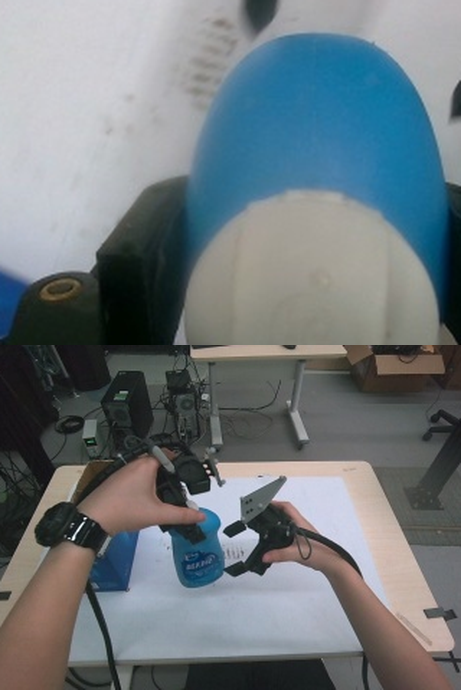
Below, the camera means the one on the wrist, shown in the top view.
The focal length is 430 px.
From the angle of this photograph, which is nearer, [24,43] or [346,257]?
[346,257]

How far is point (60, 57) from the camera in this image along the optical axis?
1.194 ft

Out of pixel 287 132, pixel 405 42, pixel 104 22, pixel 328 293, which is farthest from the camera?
pixel 104 22

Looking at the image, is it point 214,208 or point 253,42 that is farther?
point 253,42

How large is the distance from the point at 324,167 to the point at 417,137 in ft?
0.083

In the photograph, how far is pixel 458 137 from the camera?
320 mm

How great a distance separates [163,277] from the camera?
0.262 ft

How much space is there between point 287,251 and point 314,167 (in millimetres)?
18

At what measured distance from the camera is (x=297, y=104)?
0.082 m

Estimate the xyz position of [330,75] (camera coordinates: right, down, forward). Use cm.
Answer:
(2.1, -2.0, 8.6)

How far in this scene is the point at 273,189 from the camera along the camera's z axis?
7.3 cm

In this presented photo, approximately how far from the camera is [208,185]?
0.085m

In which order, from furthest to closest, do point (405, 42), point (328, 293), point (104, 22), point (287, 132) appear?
point (104, 22) → point (405, 42) → point (287, 132) → point (328, 293)

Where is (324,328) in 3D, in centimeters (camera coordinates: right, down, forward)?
(1.3, 2.2, 5.8)

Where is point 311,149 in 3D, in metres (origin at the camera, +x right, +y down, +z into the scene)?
(0.014, -0.004, 0.075)

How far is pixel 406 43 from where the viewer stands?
1.062ft

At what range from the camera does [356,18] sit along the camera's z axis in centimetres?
32.9

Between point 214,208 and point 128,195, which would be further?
point 128,195

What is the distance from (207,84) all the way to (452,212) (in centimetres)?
28.0

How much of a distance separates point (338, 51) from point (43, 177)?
0.331 meters

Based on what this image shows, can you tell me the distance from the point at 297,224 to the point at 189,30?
0.310 metres

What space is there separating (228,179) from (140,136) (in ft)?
0.938

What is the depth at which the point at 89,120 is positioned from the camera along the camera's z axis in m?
0.361
